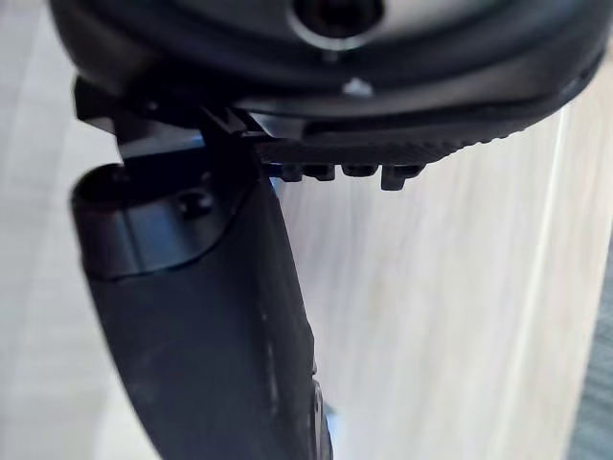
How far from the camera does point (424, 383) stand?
8.26 inches

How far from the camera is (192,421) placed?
0.060 m

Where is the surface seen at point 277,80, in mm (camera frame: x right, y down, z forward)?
(-6, -26, 48)

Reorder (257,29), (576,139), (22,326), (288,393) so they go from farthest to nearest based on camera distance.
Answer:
(22,326) > (576,139) > (288,393) > (257,29)

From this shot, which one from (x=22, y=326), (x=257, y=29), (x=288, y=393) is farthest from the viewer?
(x=22, y=326)

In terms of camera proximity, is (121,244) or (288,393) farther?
(288,393)

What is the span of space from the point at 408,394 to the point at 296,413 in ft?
0.585

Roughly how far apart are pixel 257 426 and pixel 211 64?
0.071 m

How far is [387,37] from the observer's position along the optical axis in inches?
1.78

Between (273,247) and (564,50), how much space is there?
66mm

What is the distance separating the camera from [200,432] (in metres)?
0.061

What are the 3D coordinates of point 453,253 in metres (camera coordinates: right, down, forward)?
(0.102, 0.014, 0.209)

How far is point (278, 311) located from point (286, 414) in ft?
0.081

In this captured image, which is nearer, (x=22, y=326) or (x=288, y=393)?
(x=288, y=393)

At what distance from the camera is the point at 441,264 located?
21.4cm

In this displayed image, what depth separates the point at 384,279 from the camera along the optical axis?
243mm

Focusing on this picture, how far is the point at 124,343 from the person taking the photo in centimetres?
5.6

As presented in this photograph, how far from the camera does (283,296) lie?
72 mm

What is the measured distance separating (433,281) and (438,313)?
0.077 feet

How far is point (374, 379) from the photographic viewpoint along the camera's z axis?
23.7 centimetres

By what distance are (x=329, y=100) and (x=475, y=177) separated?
0.626 ft

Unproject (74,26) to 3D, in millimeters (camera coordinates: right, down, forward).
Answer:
(-38, -33, 45)

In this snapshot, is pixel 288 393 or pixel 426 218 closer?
pixel 288 393
